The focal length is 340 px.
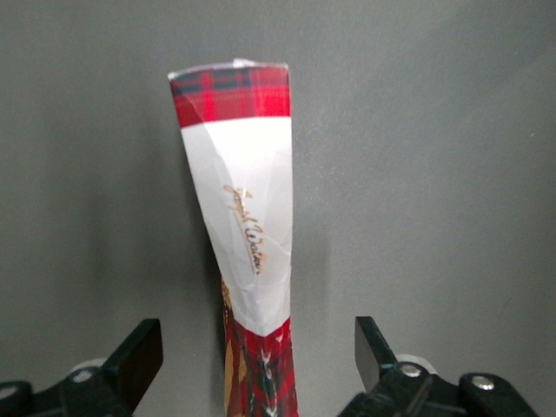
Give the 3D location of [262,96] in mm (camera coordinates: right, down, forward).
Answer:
(-6, -39, 113)

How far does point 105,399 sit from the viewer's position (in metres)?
0.087

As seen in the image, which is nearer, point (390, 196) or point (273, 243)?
point (273, 243)

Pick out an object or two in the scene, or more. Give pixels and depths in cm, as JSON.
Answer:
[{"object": "red cookie box", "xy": [243, 200], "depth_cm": 11.6}]

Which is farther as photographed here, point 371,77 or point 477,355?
point 477,355

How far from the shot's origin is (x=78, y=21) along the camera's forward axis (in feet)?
0.665

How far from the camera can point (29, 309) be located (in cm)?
22.6

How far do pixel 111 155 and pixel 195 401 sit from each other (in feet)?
0.601

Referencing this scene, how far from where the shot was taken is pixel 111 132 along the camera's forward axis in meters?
0.213

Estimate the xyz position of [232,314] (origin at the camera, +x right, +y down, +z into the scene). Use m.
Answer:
(-0.021, 0.044, 0.146)

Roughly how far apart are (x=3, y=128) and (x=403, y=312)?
0.964 ft

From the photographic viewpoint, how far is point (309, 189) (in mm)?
228

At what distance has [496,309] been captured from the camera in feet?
0.830

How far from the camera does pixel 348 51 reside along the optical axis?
0.713 ft

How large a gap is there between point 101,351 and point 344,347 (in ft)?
0.567

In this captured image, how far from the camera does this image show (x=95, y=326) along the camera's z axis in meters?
0.231

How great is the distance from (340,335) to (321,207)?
9.6 cm
